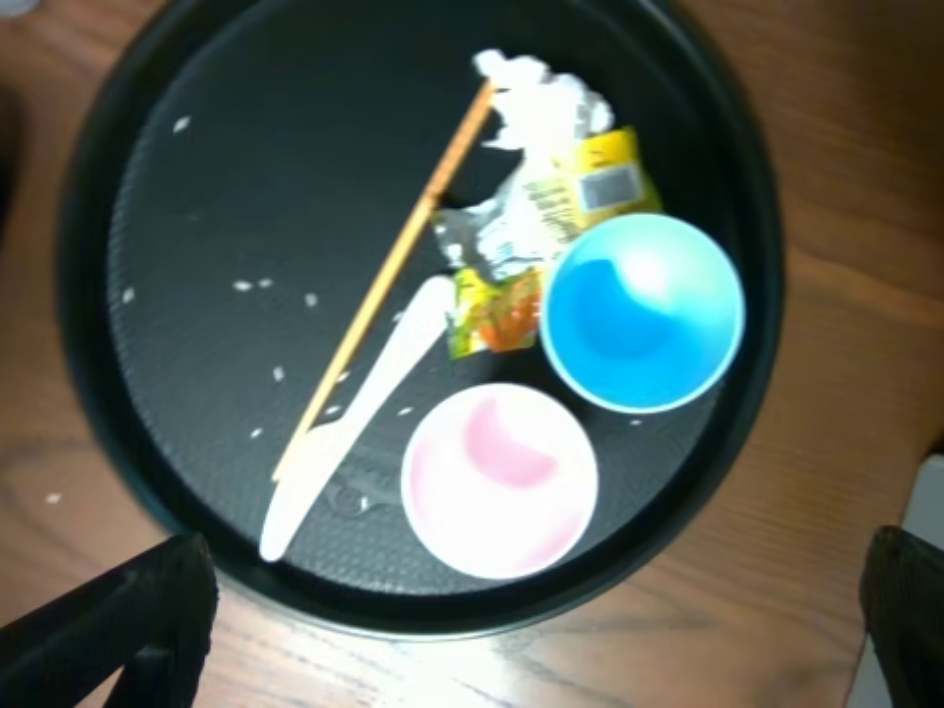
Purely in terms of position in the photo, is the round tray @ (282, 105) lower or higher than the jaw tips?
Higher.
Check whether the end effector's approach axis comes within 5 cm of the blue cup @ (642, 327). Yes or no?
No.
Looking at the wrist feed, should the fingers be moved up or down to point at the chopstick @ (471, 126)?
Up.
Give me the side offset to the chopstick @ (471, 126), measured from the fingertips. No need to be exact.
Left: 4 cm.
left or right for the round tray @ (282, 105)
Left.
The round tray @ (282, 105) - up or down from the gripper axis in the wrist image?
Up.
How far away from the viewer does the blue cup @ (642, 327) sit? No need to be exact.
32 cm.
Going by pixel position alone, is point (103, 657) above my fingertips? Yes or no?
No.
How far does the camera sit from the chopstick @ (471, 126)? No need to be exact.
32 cm.
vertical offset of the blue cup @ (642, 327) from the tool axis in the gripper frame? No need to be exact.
Down: 5 cm.
